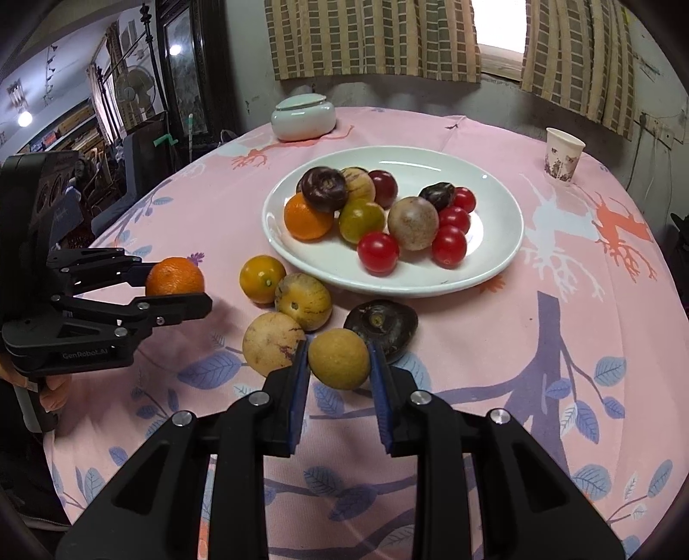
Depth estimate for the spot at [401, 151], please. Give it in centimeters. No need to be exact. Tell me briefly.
About 32 cm from the camera.
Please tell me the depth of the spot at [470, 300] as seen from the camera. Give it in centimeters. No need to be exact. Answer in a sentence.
The camera is 19 cm from the spot at [470, 300].
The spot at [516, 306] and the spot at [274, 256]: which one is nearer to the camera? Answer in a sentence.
It looks like the spot at [516, 306] is nearer.
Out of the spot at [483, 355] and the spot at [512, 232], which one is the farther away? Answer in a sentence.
I'd go with the spot at [512, 232].
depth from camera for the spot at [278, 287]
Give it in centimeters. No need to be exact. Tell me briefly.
Maybe 18 cm.
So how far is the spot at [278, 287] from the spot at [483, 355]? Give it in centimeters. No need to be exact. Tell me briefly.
Looks like 15 cm.
